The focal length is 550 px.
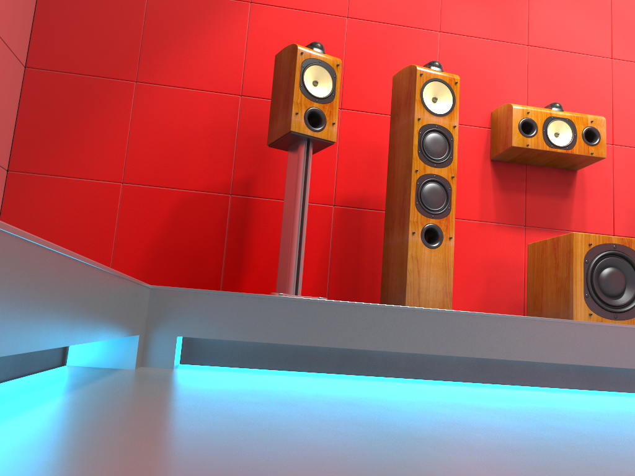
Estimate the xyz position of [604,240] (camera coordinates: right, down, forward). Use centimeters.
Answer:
(115, 1, 220)

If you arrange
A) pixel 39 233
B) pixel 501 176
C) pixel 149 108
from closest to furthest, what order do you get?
pixel 39 233 → pixel 149 108 → pixel 501 176

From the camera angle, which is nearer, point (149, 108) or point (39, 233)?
point (39, 233)

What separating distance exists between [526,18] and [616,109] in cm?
70

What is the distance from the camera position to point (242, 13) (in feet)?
9.06

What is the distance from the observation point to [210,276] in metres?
2.55

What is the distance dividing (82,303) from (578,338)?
1.66 m

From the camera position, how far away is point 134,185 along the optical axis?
2.56m

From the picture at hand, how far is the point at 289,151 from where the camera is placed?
2.26 metres

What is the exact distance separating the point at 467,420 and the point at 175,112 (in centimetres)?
206

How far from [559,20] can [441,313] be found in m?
2.08

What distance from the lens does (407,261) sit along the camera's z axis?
2111 millimetres

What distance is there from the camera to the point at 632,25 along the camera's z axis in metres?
3.10

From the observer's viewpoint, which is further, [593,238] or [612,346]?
[593,238]

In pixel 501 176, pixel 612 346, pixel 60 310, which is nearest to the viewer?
pixel 60 310

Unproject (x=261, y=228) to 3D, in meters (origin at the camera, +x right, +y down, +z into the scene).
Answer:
(-0.26, -0.05, 2.62)

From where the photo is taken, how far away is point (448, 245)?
7.14 ft

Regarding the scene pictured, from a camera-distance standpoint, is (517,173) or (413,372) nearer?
(413,372)

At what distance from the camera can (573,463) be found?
0.78m

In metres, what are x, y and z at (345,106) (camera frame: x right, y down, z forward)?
(0.14, -0.66, 2.77)

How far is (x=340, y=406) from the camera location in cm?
116

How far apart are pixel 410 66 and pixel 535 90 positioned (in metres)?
1.02

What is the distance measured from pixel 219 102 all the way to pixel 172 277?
0.88 m
